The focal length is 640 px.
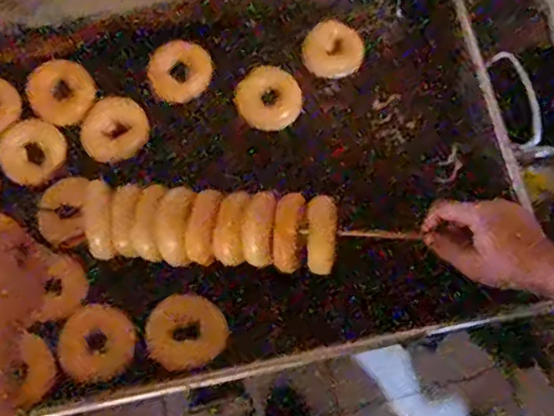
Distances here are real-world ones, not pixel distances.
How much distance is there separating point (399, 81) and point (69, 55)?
18.23 inches

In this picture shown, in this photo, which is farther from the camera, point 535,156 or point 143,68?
point 143,68

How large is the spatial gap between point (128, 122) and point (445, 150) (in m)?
0.43

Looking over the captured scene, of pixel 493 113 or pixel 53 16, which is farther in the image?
pixel 53 16

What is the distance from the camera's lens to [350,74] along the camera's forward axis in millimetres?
879

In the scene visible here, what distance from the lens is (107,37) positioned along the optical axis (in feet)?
2.95

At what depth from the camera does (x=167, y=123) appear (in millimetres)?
878

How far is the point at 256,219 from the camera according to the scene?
74.2 cm

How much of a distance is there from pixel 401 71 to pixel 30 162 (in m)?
0.52

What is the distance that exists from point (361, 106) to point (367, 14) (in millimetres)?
123

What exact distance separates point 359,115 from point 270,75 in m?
0.14

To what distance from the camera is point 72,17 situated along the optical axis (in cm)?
88.1

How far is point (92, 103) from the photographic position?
35.10 inches

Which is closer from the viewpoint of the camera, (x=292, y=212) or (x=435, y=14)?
(x=292, y=212)

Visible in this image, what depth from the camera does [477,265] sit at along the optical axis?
0.68 meters

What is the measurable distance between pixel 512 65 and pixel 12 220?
2.204 feet

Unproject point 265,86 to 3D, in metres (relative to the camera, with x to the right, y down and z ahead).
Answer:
(-0.016, -0.167, 0.876)

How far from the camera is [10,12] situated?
0.86 m

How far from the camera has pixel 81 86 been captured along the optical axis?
89.6cm

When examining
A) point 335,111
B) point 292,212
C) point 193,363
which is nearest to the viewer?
point 292,212

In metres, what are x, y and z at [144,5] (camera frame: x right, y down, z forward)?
(-0.184, -0.282, 0.885)

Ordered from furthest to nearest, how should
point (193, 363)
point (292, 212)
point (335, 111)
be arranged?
point (335, 111), point (193, 363), point (292, 212)

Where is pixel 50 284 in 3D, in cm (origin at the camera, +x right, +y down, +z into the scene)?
(-29.3, 9.8, 83.0)
